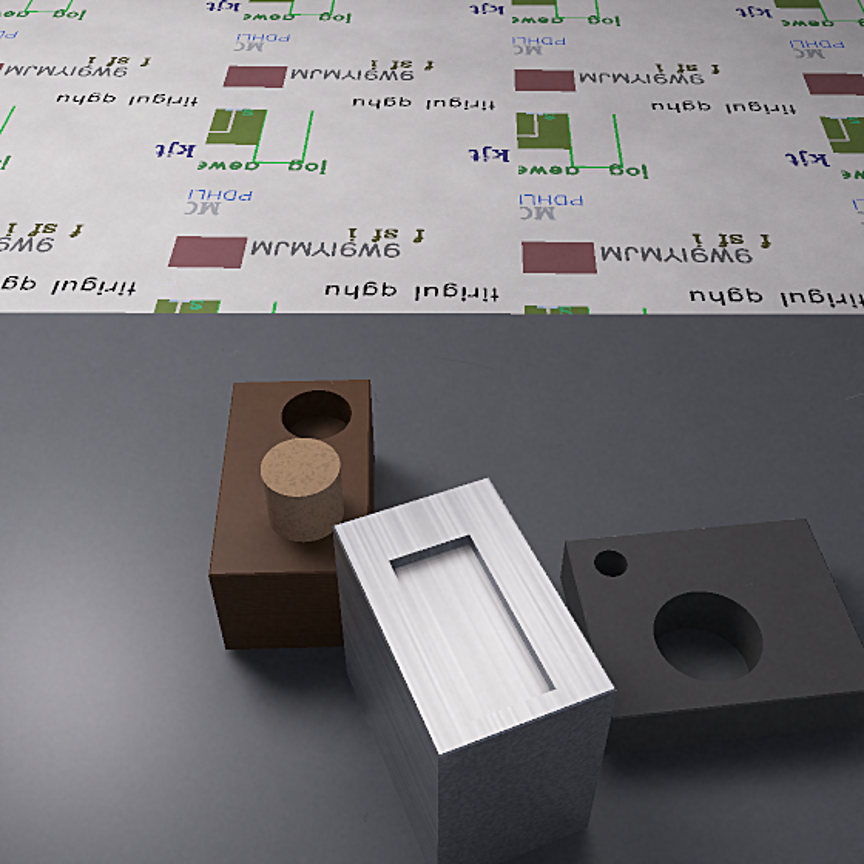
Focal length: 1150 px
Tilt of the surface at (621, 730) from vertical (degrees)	0
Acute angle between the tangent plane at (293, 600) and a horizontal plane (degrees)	90
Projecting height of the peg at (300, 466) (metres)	0.02
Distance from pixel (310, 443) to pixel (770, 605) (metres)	0.15
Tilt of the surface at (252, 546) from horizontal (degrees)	0
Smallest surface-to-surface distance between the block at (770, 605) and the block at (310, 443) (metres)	0.06
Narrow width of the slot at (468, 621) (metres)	0.02
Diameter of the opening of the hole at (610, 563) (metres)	0.01
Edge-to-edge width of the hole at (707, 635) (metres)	0.03
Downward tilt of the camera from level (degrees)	46
